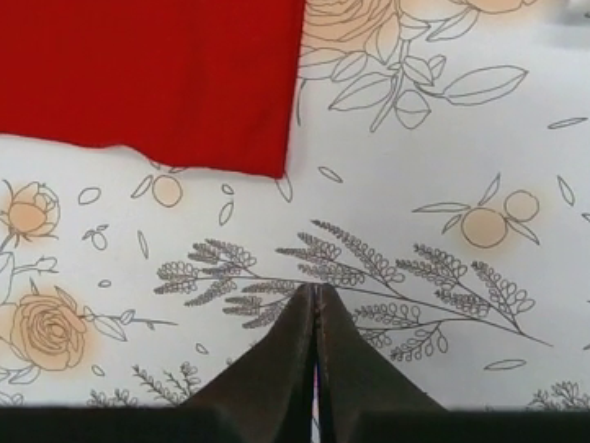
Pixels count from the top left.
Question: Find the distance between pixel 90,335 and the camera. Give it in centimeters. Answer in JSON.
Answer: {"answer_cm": 20.5}

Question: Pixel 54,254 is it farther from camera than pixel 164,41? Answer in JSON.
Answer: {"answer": true}

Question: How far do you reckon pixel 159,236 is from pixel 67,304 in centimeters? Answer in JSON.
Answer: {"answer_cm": 4.1}

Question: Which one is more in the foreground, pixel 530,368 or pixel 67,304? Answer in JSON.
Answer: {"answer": "pixel 530,368"}

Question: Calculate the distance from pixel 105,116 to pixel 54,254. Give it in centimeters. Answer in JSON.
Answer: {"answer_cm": 4.8}

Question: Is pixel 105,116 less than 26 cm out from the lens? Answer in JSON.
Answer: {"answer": true}

